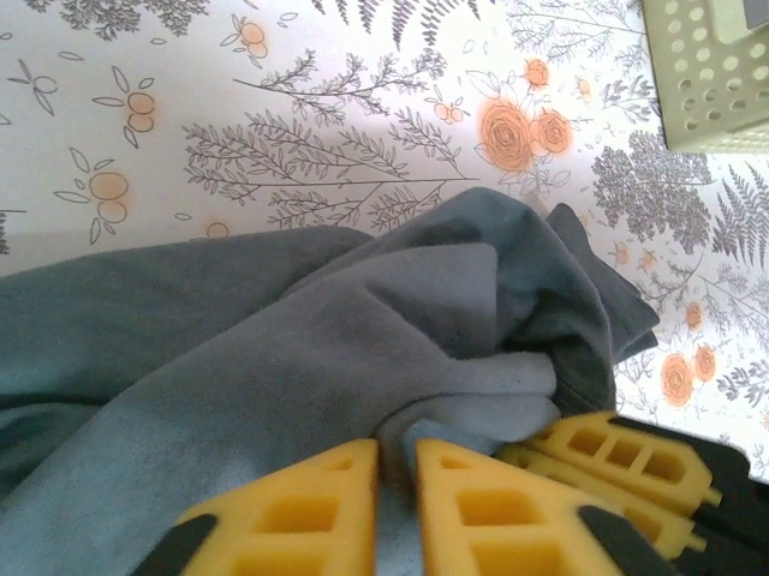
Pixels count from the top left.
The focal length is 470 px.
From the camera's view, the hand is located, with respect to the cloth near (233,357), on the right.
depth from camera, the cloth near (233,357) vs the pale green perforated plastic basket near (709,59): closer
Horizontal move in the image needed to bring the cloth near (233,357) to the pale green perforated plastic basket near (709,59): right.
Vertical direction of the pale green perforated plastic basket near (709,59) from the cloth near (233,357) in the frame: up
